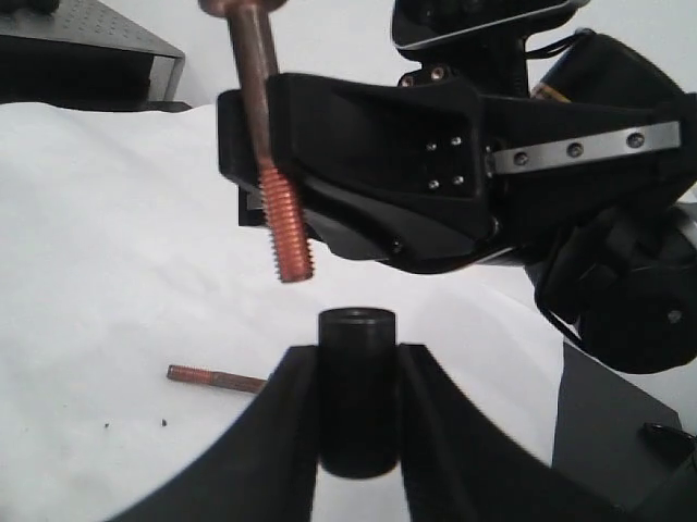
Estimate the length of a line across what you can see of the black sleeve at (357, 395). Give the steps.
True size ≈ 3.3 cm
Edge pixels: (355, 307), (360, 478)
Apparent size = √((360 − 355)² + (478 − 307)²) = 171 px
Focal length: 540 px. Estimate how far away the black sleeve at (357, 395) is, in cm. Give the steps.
Depth = focal length × true size / apparent size = 540 × 3.3 / 171 = 10.4 cm
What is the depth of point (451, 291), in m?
0.631
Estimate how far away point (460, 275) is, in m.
0.684
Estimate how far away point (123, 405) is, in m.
0.306
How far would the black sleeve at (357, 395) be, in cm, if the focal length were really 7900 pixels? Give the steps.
Depth = focal length × true size / apparent size = 7900 × 3.3 / 171 = 152.5 cm
